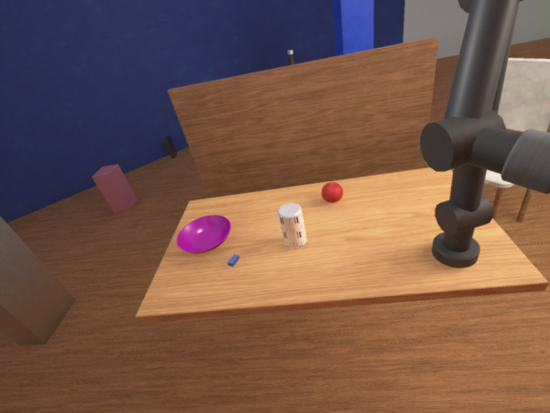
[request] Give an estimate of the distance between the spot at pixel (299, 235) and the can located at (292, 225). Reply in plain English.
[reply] distance from the spot at pixel (299, 235) to the can located at (292, 225) is roughly 0.05 m
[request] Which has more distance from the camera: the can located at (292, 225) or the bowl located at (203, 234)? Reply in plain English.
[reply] Between the bowl located at (203, 234) and the can located at (292, 225), the one lying at greater depth is the bowl.
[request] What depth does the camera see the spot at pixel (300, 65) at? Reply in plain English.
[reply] The estimated depth of the spot at pixel (300, 65) from the camera is 1.10 m.
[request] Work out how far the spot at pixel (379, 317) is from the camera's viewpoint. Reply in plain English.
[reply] From the lens, the spot at pixel (379, 317) is about 1.42 m away.
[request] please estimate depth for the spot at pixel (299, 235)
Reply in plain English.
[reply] The z-distance from the camera to the spot at pixel (299, 235) is 0.85 m.
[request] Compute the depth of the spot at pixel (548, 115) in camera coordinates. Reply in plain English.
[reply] The camera depth at the spot at pixel (548, 115) is 1.40 m.
